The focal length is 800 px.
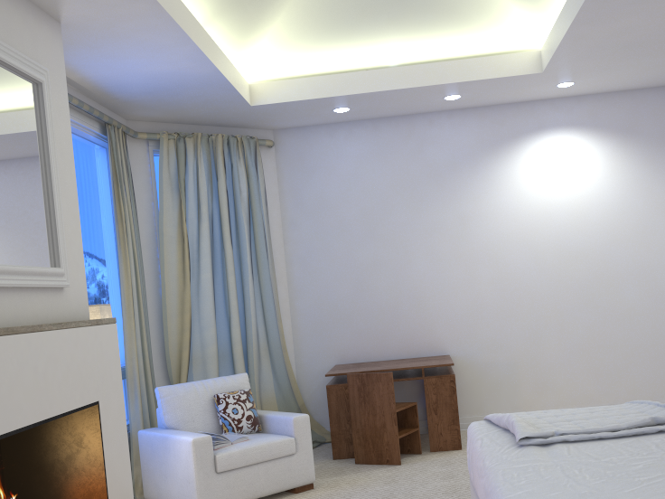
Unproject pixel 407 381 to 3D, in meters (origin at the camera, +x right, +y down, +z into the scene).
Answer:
(0.59, 1.04, 6.24)

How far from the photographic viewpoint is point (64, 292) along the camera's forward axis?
3484 millimetres

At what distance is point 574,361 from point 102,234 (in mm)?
3602

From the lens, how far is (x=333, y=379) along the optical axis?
593cm

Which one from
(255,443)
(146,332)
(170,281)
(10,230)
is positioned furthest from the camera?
(170,281)

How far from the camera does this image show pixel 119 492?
11.7 feet

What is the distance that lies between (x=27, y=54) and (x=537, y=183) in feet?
13.1

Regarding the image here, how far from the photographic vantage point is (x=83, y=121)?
4899 mm

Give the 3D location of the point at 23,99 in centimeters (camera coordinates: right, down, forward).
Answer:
(-124, -60, 330)

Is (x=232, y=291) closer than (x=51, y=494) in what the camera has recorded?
No

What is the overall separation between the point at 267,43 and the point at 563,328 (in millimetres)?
3050

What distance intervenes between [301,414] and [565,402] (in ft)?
7.97

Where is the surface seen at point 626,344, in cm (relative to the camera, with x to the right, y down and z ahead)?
(227, 73, 608)

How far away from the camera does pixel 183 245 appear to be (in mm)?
5747

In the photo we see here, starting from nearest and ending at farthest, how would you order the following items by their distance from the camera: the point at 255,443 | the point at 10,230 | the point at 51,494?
1. the point at 10,230
2. the point at 51,494
3. the point at 255,443

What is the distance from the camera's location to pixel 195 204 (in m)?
5.87

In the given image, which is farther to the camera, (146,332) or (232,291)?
(232,291)

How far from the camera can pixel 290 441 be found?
462 cm

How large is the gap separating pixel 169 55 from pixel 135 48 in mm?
215

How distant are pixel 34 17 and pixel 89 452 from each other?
6.16 ft

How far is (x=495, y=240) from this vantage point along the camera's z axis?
6223 millimetres

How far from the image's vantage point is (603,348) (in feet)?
20.0

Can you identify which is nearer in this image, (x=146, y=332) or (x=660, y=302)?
(x=146, y=332)
